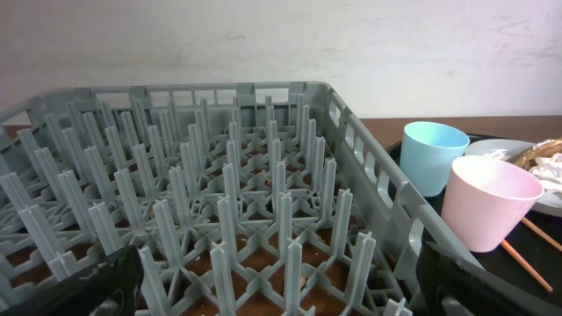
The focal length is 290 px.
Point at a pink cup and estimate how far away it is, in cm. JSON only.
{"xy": [488, 183], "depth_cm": 31.2}
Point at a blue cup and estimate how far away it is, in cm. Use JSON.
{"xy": [424, 159], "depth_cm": 35.7}
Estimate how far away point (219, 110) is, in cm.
50.6
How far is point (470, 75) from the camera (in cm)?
60.9
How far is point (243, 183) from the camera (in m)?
0.404
